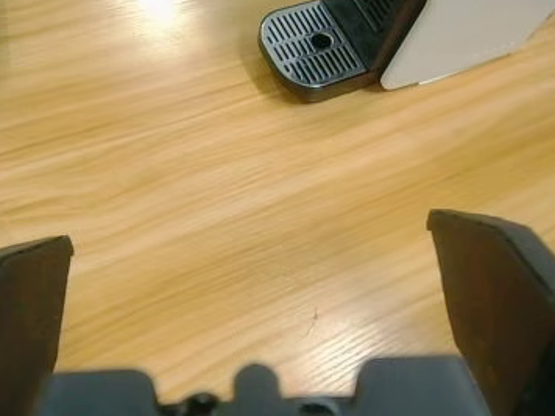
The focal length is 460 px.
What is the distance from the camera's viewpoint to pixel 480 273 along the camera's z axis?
104 millimetres

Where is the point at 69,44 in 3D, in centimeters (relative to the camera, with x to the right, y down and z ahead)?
(-17.3, -13.5, 39.5)

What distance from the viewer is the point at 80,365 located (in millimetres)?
287

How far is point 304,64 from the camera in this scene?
1.351 feet

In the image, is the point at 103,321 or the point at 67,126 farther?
the point at 67,126

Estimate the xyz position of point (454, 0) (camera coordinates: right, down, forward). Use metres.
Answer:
(0.128, -0.149, 0.372)

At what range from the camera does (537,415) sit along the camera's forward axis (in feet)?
0.278

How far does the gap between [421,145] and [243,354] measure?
0.822ft

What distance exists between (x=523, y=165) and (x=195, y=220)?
0.311 metres

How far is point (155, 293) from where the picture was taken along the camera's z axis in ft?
1.052

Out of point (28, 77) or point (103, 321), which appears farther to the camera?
point (28, 77)

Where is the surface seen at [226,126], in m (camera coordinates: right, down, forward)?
(-0.043, -0.067, 0.397)

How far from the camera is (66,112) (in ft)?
1.203

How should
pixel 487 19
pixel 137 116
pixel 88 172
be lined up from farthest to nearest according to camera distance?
pixel 487 19, pixel 137 116, pixel 88 172

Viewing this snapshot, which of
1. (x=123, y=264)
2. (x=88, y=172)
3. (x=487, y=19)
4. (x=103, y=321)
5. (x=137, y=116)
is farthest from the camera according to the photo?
(x=487, y=19)

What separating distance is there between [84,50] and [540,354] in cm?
40.8

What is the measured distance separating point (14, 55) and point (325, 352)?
0.340 meters

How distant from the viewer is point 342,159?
41.1 centimetres

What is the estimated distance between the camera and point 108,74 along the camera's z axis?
391mm

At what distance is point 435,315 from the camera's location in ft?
1.204

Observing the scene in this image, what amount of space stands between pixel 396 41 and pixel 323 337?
243mm

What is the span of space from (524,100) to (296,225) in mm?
283

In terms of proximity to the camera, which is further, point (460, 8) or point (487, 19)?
point (487, 19)
